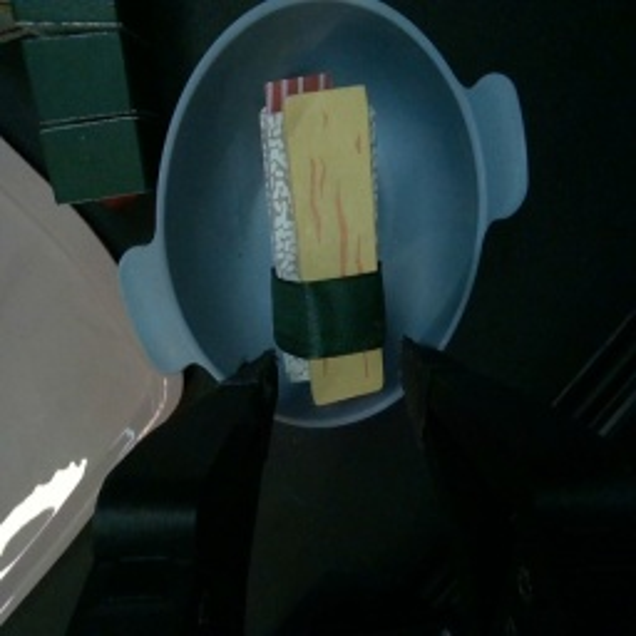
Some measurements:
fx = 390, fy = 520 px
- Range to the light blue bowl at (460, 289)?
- 0.16 m
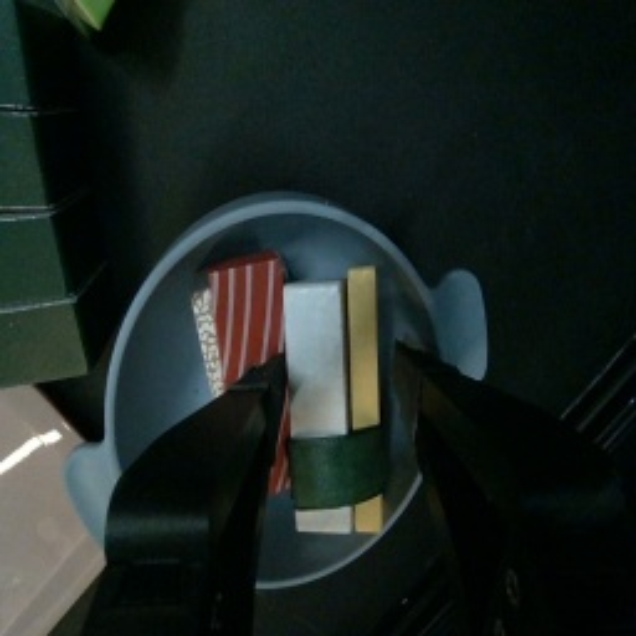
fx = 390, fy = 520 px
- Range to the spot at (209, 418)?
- 0.09 m
